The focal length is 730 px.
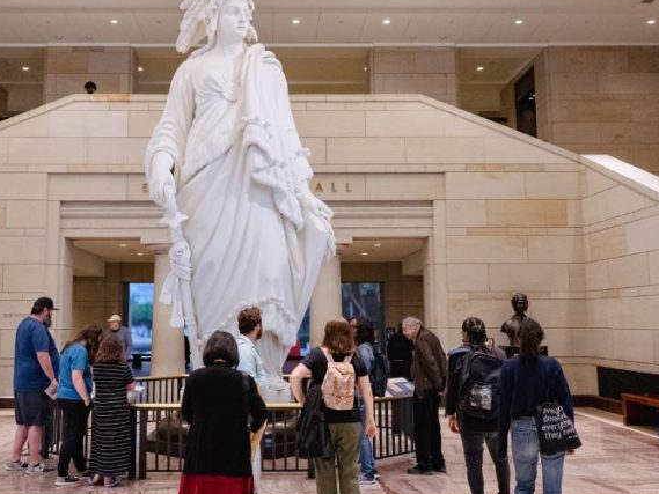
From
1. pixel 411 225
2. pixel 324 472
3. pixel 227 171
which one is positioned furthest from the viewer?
pixel 411 225

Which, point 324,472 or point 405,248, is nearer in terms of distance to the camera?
point 324,472

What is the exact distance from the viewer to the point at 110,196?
12.3 metres

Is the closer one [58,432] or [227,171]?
[227,171]

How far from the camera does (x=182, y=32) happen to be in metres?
6.53

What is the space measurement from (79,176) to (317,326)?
490cm

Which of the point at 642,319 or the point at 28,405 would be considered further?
the point at 642,319

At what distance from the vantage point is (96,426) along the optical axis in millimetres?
5811

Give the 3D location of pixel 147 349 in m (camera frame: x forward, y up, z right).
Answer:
(22.05, -3.15, -5.59)

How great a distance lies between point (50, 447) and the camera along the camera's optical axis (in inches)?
281

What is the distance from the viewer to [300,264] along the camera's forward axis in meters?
6.15

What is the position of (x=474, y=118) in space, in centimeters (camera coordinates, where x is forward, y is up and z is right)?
(1296, 228, 254)

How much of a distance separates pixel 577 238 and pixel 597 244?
0.58 metres

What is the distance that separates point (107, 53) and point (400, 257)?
8540 millimetres

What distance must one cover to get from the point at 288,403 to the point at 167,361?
6550 millimetres

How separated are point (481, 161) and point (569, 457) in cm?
639

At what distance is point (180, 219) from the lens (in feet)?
19.0

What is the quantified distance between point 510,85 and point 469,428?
17.3m

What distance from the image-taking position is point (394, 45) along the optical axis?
1734 cm

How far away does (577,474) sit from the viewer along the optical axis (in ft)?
22.2

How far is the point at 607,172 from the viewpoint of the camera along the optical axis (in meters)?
11.9

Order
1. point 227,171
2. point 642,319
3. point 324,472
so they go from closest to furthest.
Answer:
point 324,472 → point 227,171 → point 642,319

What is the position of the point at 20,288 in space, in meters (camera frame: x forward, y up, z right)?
(12.02, -0.71, -5.26)
